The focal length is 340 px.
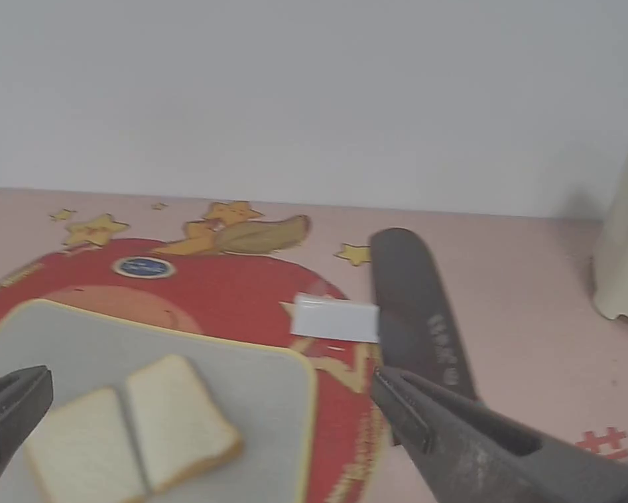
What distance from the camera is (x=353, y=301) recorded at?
0.779 ft

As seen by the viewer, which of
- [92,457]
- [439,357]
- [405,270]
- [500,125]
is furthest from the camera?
[500,125]

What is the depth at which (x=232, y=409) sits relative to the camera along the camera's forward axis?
0.572ft

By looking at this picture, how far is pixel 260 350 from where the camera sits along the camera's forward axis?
0.208m

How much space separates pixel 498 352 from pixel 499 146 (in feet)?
0.881

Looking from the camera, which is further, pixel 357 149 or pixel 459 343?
pixel 357 149

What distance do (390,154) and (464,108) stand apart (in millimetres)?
95

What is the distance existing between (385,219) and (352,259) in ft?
0.229

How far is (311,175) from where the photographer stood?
38.9 cm

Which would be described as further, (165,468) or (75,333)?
(75,333)

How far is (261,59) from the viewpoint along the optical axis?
314 mm

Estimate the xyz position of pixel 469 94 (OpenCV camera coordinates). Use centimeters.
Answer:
(17.5, -15.9, 34.7)

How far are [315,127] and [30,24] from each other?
0.364 m

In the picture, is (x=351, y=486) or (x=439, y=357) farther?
(x=439, y=357)

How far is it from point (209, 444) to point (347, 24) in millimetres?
356

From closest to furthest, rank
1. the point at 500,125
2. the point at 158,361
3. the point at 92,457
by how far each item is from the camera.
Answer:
the point at 92,457
the point at 158,361
the point at 500,125

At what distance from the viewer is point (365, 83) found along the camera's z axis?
33.6cm

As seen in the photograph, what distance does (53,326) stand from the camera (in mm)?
208

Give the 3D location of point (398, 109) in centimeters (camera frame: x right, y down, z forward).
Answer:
(9.4, -14.5, 35.3)

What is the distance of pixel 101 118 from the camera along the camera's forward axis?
33.2cm

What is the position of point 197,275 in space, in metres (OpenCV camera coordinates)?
(-0.092, 0.021, 0.267)

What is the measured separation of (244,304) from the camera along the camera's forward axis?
0.242 metres

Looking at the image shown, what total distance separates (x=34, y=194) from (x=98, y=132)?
185mm
